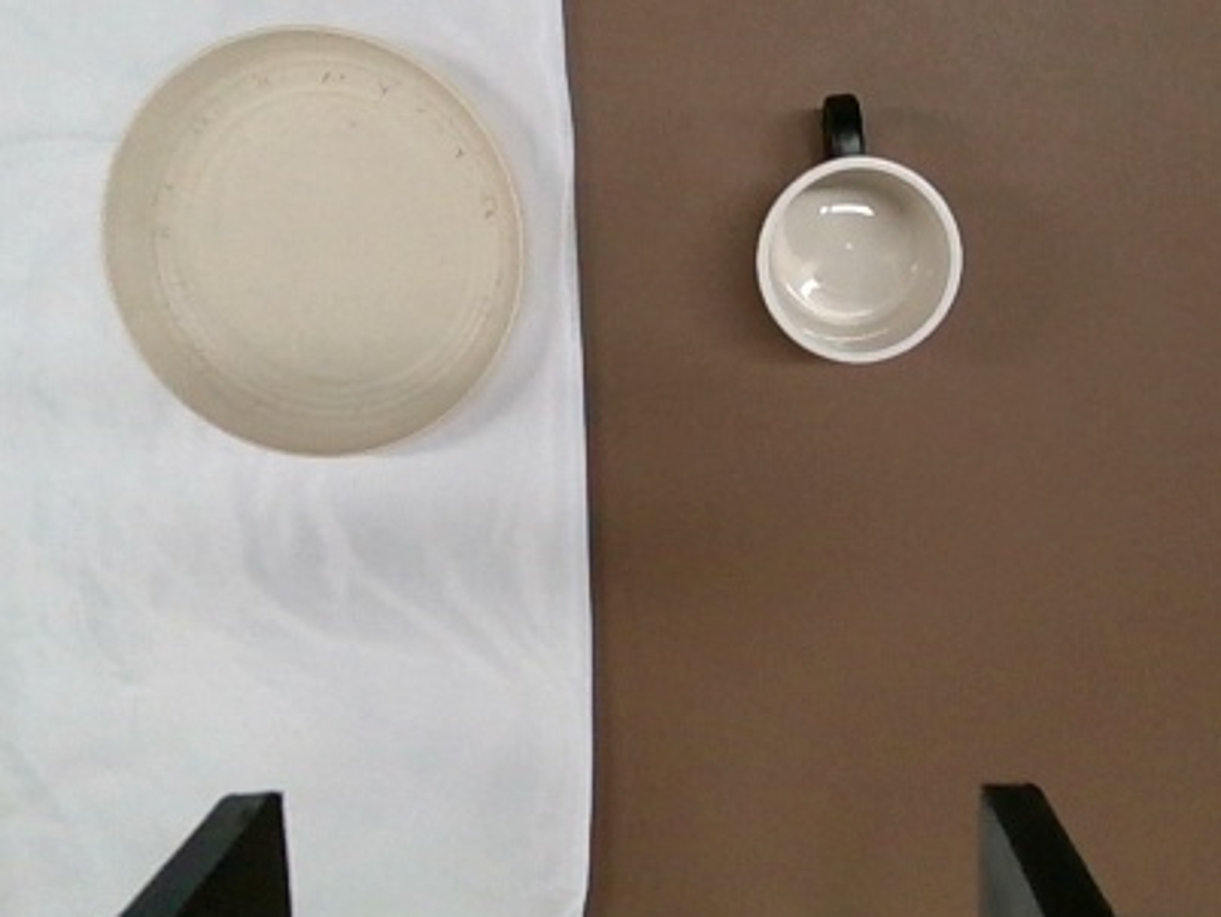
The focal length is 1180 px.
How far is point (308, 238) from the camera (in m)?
0.631
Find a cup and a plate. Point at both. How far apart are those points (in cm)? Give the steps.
Cup: at (864, 238), depth ≈ 62.2 cm
Plate: at (311, 201), depth ≈ 62.8 cm
Difference across the image ≈ 29.5 cm
Depth difference = 62.8 - 62.2 = 0.6 cm
Straight-line distance = √(difference across the image² + depth difference²) = √(29.5² + 0.6²) = 29.5 cm
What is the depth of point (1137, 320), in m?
0.629
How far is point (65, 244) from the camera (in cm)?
64.2
